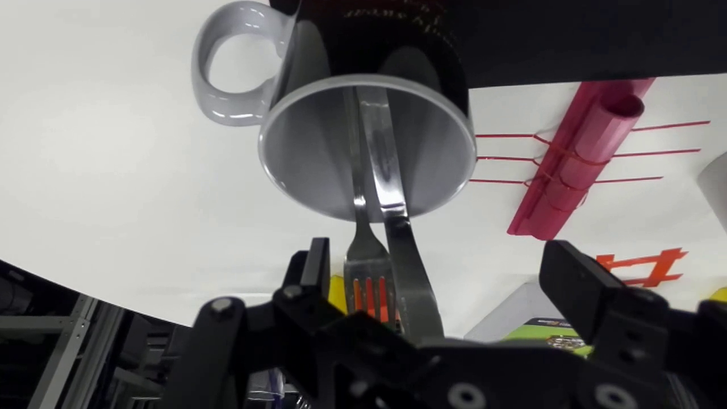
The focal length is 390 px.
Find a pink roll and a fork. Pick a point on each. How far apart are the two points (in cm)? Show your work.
Pink roll: at (585, 148), depth ≈ 26.4 cm
Fork: at (358, 207), depth ≈ 18.5 cm
Difference across the image ≈ 15.9 cm
Depth difference = 26.4 − 18.5 = 7.9 cm
Straight-line distance = √(difference across the image² + depth difference²) = √(15.9² + 7.9²) = 17.8 cm
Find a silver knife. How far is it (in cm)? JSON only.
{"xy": [391, 193], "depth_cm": 17.9}
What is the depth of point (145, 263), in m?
0.485
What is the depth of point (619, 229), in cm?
39.4
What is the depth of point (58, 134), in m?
0.297
